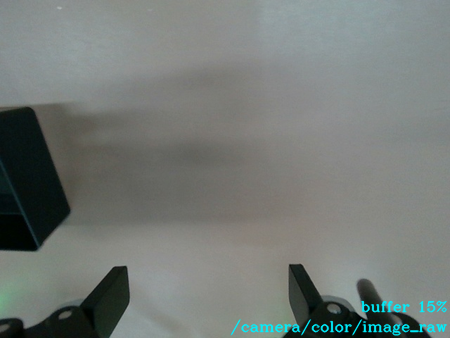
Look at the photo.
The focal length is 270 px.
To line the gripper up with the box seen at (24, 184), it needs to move 0.313 m left.
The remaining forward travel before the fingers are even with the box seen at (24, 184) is 0.277 m.
